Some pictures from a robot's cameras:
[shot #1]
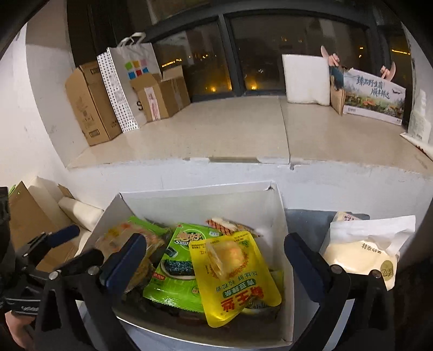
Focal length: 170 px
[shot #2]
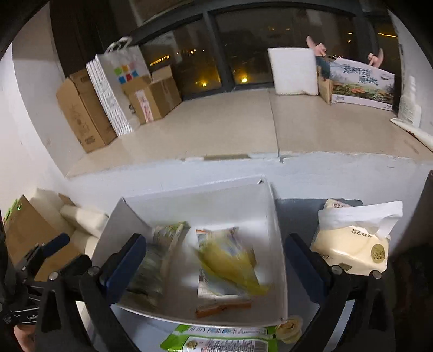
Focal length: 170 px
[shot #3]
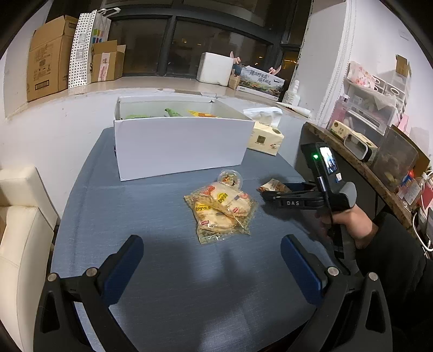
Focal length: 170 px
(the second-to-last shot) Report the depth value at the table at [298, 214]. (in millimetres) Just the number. 307
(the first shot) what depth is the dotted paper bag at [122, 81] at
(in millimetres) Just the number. 492
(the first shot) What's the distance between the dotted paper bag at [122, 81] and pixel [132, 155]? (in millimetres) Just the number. 385
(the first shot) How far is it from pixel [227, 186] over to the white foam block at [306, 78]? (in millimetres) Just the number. 486
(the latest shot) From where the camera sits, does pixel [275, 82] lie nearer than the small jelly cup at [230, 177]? nope
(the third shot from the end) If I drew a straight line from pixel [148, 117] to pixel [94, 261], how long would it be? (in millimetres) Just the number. 671
